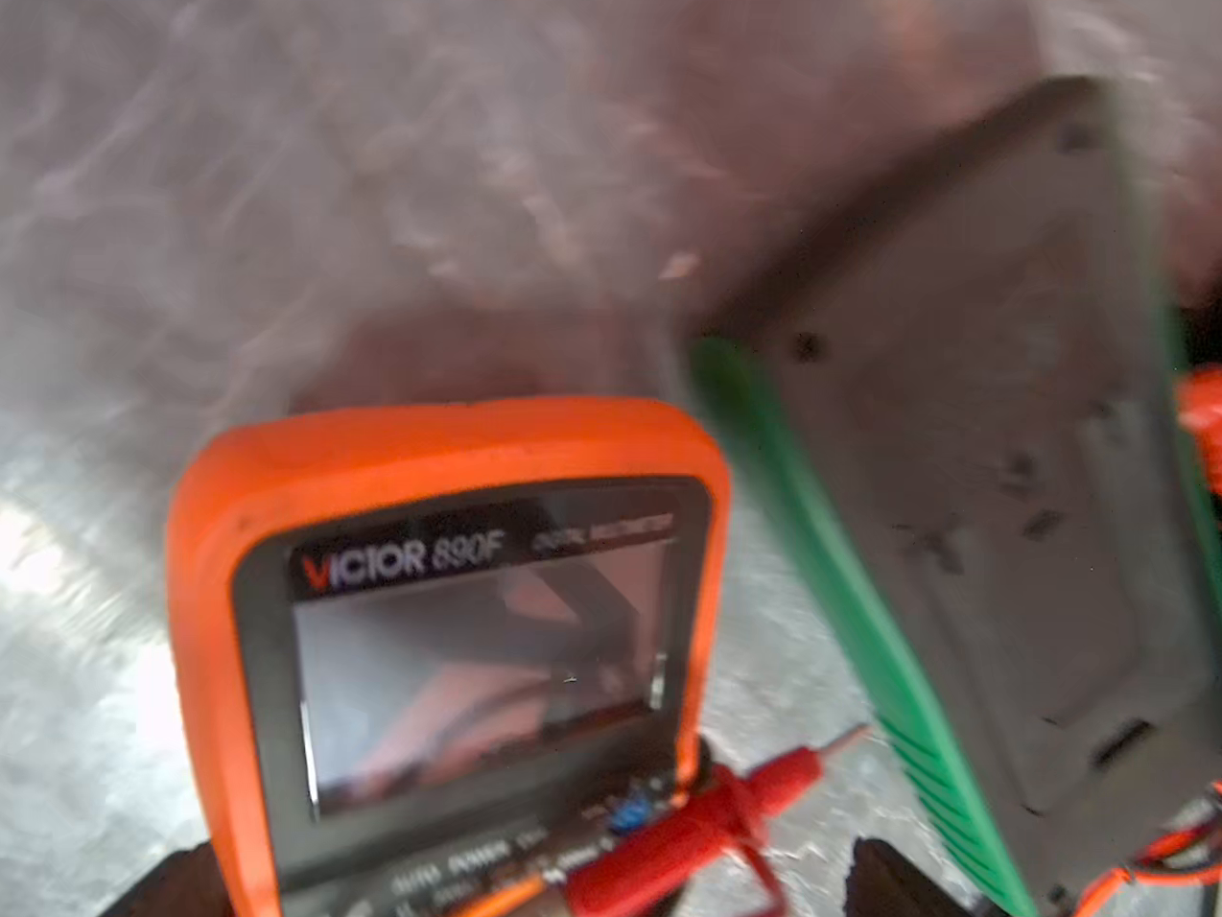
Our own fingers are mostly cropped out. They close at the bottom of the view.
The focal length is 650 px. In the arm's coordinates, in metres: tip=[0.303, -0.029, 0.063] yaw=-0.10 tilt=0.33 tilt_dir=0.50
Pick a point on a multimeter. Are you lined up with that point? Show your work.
Multimeter: pixel (449, 576)
Spot straight below the gripper: (523, 856)
Offset right in the picture: about -0.009 m
Offset up in the picture: about 0.042 m
Picture right, in the arm's axes = (cos(yaw), sin(yaw)) = (cos(-0.10), sin(-0.10)) = (0.995, -0.100)
Picture up, in the arm's axes = (-sin(yaw), cos(yaw)) = (0.100, 0.995)
Move = offset right * picture right + offset up * picture up = -0.009 * (0.995, -0.100) + 0.042 * (0.100, 0.995) = (-0.005, 0.043) m
New position = tip + move = (0.303, -0.029) + (-0.005, 0.043) = (0.298, 0.014) m
Length of the move = sqrt((-0.005)^2 + 0.043^2) = 0.043 m
Lined up (within 0.02 m)? 0.043 >= 0.02, so no
